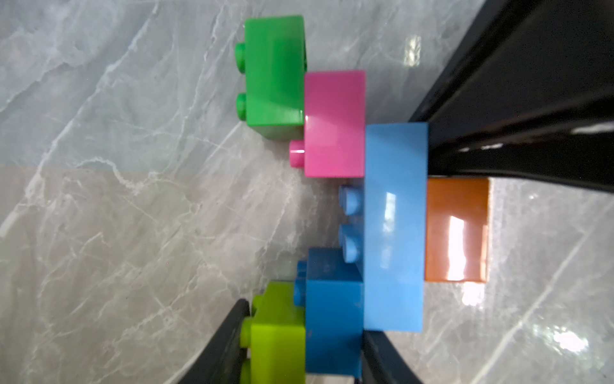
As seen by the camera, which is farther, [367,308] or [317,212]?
[317,212]

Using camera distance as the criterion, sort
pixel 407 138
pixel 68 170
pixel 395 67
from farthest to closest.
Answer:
pixel 68 170 > pixel 395 67 > pixel 407 138

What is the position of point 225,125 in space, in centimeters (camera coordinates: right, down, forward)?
(-3.8, -3.0, 10.9)

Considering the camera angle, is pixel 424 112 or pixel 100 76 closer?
pixel 424 112

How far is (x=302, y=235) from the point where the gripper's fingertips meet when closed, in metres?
0.031

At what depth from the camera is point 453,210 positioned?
69 mm

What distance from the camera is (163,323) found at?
0.117 metres

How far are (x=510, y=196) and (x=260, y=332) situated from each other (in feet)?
0.384

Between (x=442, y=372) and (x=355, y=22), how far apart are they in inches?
6.24

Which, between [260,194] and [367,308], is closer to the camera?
[367,308]

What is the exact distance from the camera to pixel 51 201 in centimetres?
12.3

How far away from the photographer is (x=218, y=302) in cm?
11.3

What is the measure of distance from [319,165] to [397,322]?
0.055 m

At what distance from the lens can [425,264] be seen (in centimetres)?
7.0

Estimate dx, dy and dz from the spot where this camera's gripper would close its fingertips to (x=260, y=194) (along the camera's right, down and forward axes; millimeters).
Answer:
(-20, -48, 13)

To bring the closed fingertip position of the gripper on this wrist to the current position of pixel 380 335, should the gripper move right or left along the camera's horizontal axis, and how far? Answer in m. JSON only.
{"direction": "right", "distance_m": 0.027}

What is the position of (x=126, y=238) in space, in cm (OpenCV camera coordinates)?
(-9.5, 2.6, 11.8)

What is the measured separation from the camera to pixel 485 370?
0.098 metres

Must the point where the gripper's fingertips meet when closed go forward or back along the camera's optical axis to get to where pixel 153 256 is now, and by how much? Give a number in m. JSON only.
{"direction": "forward", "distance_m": 0.021}

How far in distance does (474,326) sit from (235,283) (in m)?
0.115

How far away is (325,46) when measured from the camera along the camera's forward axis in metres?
0.102

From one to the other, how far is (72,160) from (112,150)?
0.085 feet

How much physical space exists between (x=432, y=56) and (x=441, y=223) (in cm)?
7.3

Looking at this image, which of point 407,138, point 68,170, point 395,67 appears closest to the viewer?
point 407,138

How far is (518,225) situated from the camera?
0.310ft

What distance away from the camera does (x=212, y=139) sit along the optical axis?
0.362 ft

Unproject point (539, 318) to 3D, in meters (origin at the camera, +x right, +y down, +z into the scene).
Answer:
(0.106, 0.054, 0.095)
